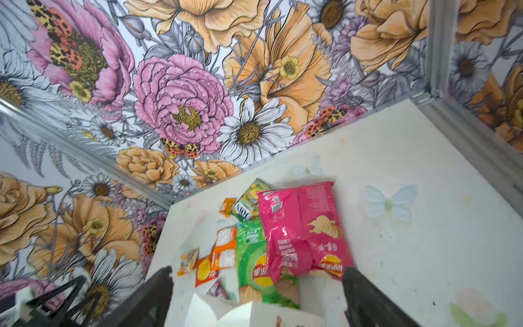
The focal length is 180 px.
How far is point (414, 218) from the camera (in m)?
0.388
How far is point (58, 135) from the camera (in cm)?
72.4
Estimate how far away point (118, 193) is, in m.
0.846
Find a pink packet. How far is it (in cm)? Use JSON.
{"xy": [303, 232], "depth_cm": 41.4}
